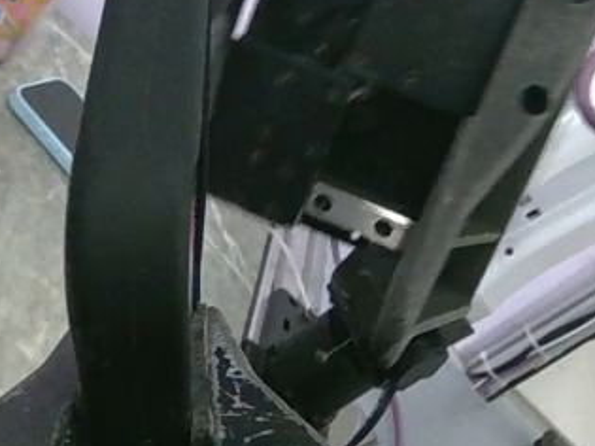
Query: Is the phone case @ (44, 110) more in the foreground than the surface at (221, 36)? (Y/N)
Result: N.
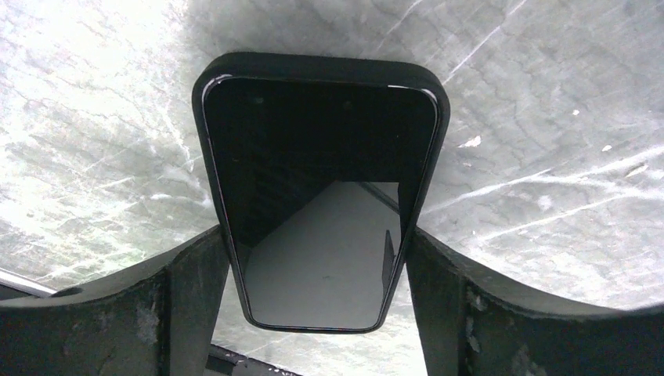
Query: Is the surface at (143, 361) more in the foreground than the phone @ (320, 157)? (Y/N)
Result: Y.
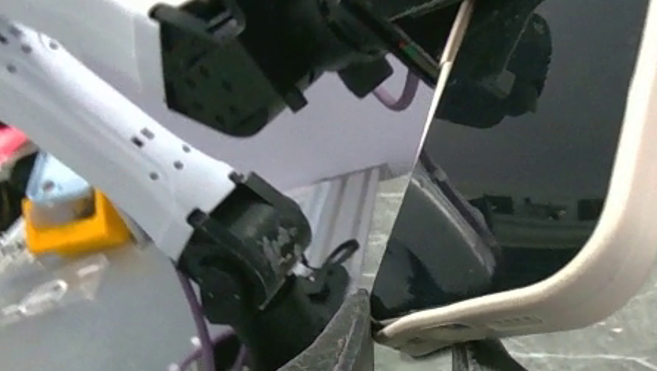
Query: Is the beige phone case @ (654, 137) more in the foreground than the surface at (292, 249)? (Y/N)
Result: Y.
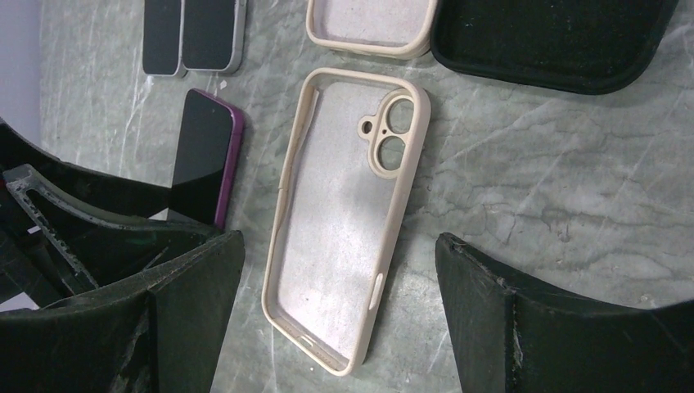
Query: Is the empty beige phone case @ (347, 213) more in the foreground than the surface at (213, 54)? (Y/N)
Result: Y.
